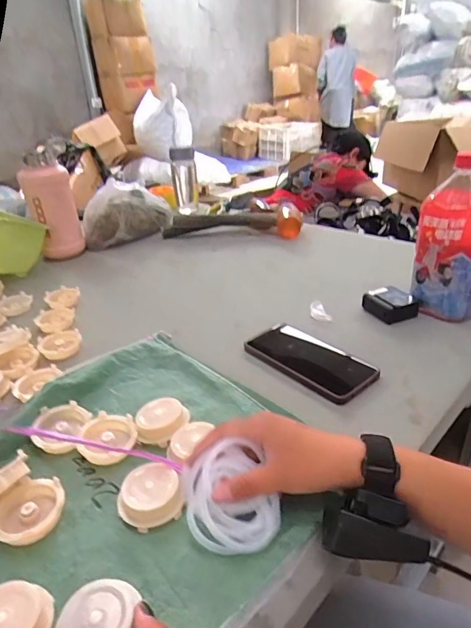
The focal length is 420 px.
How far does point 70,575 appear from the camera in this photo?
1.037 ft

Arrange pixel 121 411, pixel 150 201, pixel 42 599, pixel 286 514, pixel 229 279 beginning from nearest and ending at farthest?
pixel 42 599, pixel 286 514, pixel 121 411, pixel 229 279, pixel 150 201

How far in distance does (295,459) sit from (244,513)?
59mm

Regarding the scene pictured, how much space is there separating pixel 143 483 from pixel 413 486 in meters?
0.217

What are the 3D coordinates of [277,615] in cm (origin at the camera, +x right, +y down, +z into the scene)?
(2.8, 20.6, 28.8)

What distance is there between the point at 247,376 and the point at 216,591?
259 millimetres

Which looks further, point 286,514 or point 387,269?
point 387,269

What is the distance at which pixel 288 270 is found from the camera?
78.5 cm

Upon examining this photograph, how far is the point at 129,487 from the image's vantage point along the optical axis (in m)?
0.355

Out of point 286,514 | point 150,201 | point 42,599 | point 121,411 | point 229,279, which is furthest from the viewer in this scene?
point 150,201

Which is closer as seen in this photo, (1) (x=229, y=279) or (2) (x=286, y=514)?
(2) (x=286, y=514)

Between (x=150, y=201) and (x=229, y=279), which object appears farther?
(x=150, y=201)

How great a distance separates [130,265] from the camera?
88.5 centimetres

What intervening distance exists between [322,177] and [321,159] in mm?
71

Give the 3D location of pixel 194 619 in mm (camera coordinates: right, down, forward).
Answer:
(-27, 206, 285)

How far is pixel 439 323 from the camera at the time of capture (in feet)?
1.957

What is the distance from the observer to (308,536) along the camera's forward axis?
33.3cm

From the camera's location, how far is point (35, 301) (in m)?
0.720

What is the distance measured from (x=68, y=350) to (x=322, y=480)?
0.399 m

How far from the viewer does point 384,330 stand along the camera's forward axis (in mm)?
589

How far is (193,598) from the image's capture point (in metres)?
0.296

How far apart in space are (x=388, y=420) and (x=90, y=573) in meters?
0.306

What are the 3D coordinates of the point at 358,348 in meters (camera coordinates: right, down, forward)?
(0.163, 0.045, 0.559)
